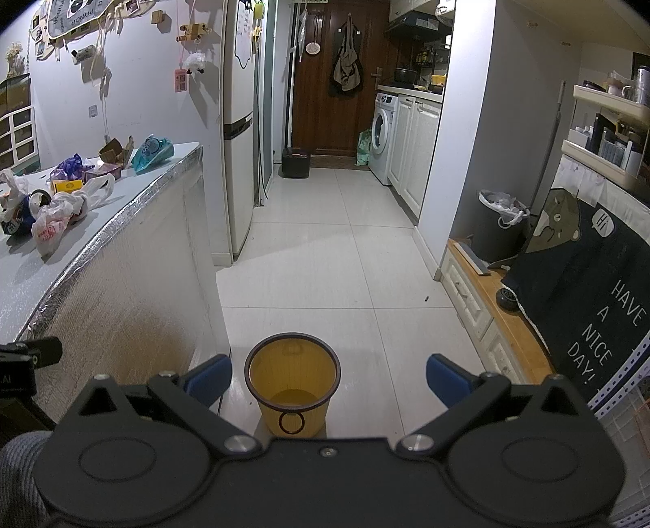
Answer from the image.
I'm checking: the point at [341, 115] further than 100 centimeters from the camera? yes
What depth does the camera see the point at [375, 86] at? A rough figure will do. around 268 centimeters
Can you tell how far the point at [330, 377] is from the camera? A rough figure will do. around 80 centimeters
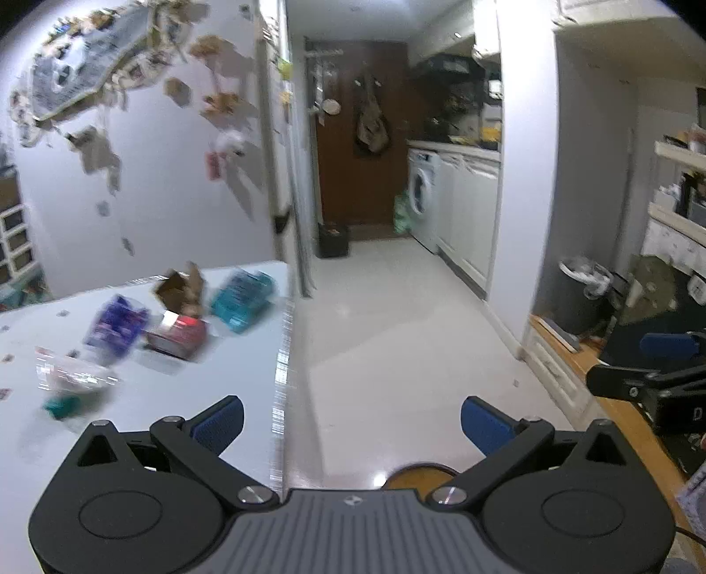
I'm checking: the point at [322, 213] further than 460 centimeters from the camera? no
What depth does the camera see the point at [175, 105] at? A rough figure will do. around 79 centimeters
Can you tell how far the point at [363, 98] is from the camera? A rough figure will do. around 253 centimeters
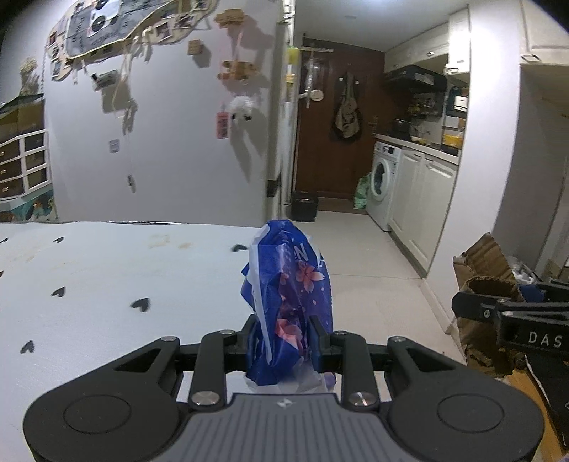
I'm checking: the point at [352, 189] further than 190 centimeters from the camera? yes
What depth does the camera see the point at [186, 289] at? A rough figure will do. around 33 centimeters
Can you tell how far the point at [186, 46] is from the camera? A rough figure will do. around 69 centimeters
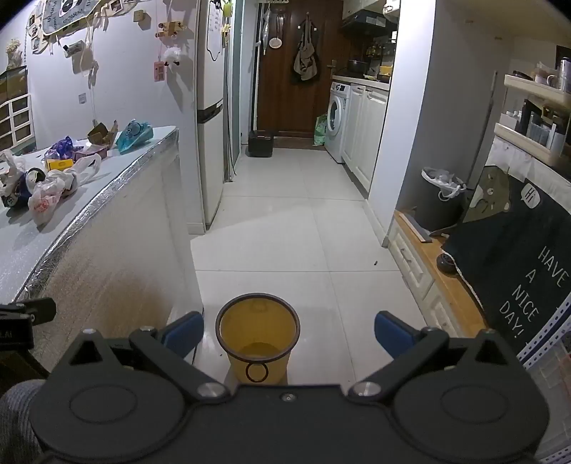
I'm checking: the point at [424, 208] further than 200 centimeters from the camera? no
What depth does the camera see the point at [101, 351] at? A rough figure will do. around 6 centimeters
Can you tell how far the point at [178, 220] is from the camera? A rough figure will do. around 69 centimeters
